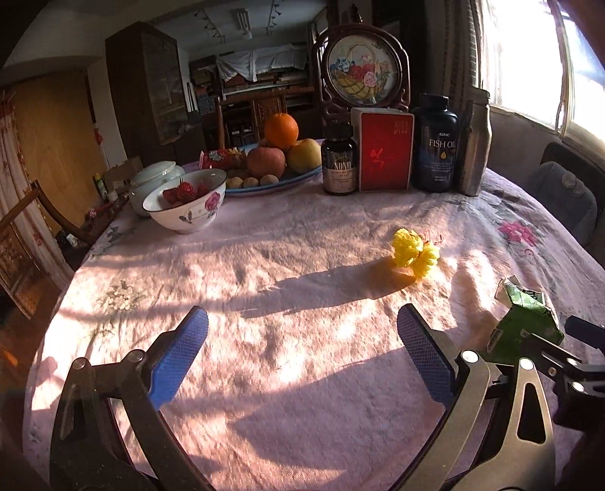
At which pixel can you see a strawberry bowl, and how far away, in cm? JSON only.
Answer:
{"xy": [185, 204], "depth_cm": 28.9}

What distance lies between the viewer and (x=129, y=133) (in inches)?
63.04

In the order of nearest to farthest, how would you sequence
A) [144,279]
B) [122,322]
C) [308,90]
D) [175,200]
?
[122,322]
[144,279]
[175,200]
[308,90]

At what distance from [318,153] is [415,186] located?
20.4 centimetres

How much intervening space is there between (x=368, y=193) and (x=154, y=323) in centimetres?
37.3

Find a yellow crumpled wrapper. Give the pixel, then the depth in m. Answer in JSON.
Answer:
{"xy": [414, 253], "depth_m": 0.212}

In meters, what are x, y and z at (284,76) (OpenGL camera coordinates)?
(-0.390, 3.486, -3.987)

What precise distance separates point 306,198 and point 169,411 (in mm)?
358

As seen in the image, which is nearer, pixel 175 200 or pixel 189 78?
pixel 175 200

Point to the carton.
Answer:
[526,325]

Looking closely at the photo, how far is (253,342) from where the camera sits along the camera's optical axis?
0.190 metres

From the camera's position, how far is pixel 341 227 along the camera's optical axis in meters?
0.315

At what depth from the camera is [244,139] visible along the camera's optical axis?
368.1 cm

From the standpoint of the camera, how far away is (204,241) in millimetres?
318

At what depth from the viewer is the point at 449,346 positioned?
0.070m

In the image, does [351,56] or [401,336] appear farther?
[351,56]

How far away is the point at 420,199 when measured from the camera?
1.180 feet

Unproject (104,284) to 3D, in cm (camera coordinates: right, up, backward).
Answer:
(-29.9, -6.5, -25.1)

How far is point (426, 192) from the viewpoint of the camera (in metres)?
0.380

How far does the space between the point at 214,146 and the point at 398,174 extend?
3.575 m
